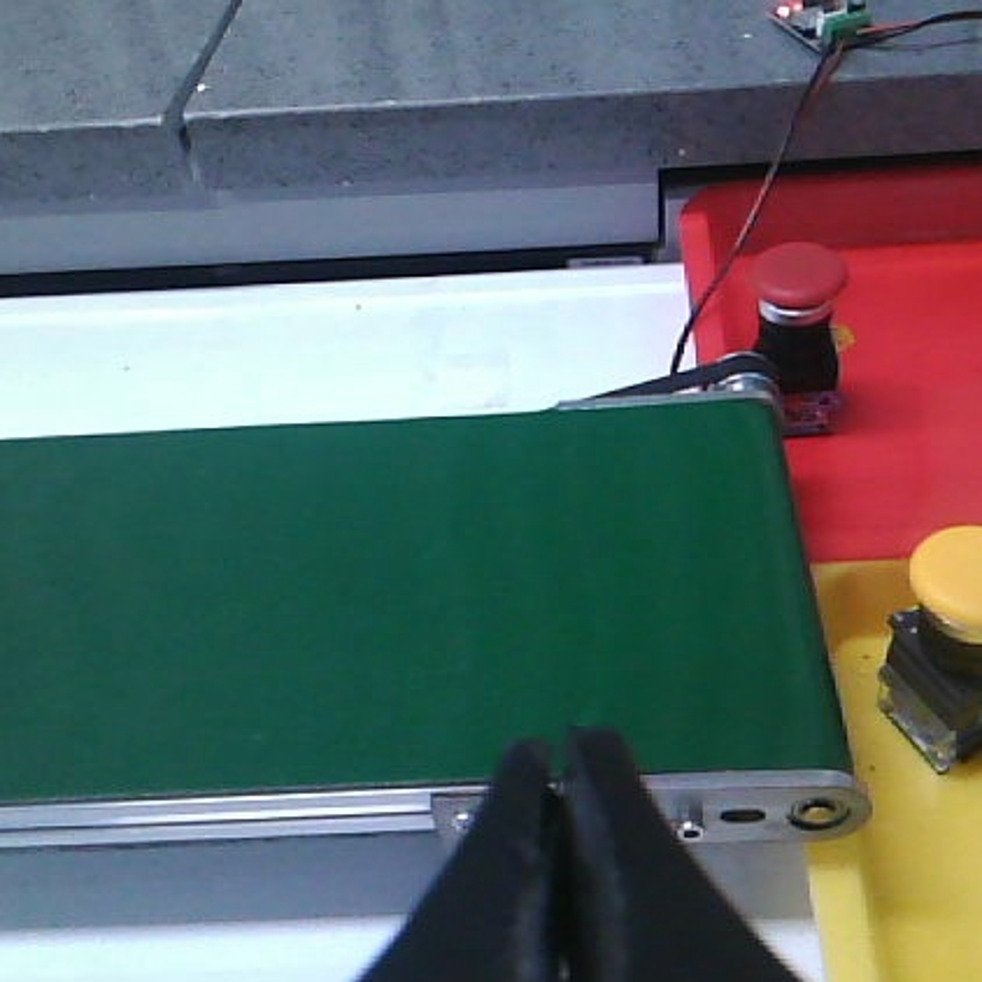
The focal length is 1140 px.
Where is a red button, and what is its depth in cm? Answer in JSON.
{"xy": [799, 273], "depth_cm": 43.9}
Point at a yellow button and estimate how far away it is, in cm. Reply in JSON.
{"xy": [973, 573], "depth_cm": 32.7}
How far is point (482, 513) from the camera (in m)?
0.371
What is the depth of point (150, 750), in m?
0.317
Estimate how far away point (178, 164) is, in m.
0.543
